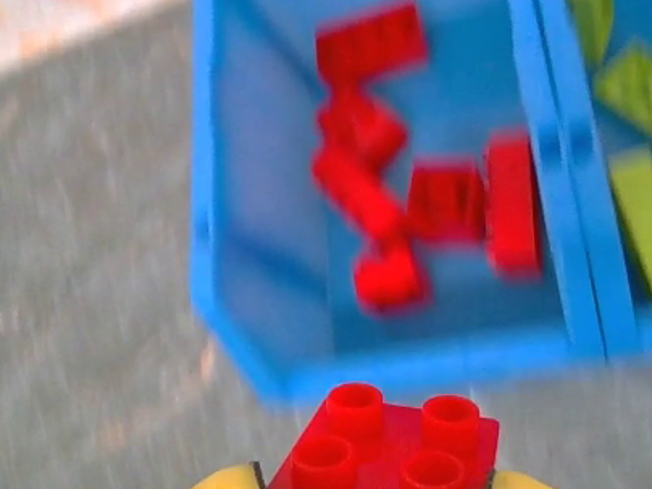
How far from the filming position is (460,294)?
1.058 ft

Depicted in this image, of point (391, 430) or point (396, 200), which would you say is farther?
point (396, 200)

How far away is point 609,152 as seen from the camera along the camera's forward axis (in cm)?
30.9

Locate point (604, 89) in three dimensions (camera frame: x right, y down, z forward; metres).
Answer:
(0.141, -0.079, 0.310)

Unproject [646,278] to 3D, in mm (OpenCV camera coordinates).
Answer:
(140, 15, 262)

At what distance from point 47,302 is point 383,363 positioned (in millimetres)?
275

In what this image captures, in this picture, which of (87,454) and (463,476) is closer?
(463,476)

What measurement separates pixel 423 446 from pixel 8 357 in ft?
1.39

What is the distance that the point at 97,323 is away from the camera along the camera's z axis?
1.385ft

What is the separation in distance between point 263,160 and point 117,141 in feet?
0.63

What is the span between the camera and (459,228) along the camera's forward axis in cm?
30.5

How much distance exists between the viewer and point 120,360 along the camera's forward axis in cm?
40.5

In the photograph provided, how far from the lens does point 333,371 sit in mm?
282

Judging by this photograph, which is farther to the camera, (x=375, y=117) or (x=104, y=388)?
(x=104, y=388)

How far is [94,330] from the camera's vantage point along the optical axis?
0.42 meters

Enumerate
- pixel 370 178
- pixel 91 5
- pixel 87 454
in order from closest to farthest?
pixel 370 178 → pixel 87 454 → pixel 91 5

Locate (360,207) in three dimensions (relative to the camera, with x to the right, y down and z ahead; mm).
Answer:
(19, -19, 326)

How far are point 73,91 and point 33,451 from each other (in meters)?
0.26

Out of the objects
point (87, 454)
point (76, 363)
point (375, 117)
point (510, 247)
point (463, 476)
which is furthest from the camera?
point (76, 363)

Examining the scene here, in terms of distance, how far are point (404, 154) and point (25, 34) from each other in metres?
0.36

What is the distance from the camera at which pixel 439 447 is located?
0.09 meters

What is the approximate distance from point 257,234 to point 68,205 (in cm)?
22.9

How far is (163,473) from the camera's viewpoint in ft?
1.21
